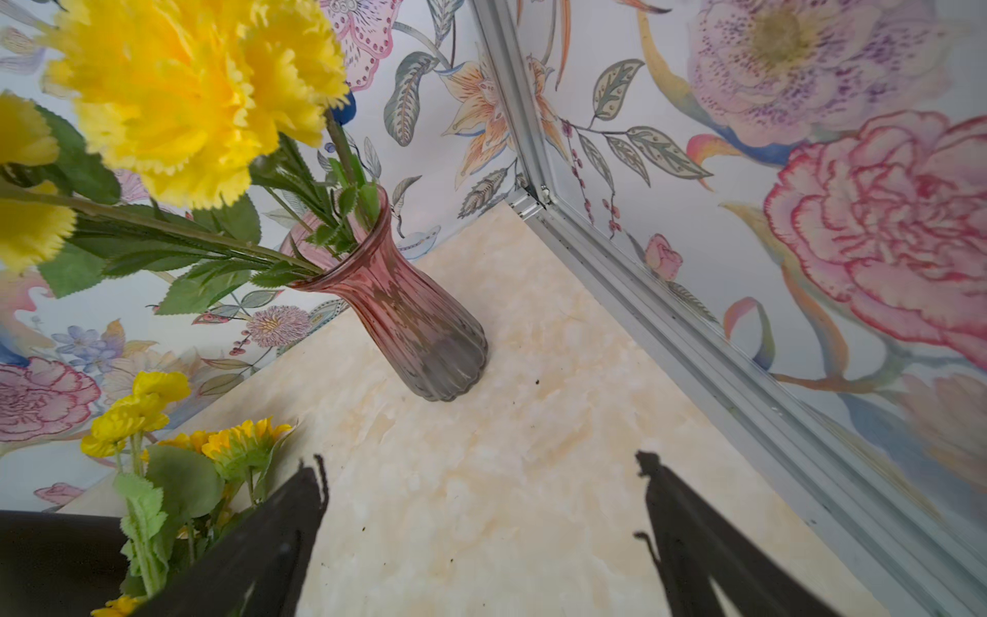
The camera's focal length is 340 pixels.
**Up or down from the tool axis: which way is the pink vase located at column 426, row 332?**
down

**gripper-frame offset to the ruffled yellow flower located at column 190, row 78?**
7 cm left, 9 cm up, 4 cm forward

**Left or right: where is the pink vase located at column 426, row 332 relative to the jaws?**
left

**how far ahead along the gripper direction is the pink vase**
about 20 cm

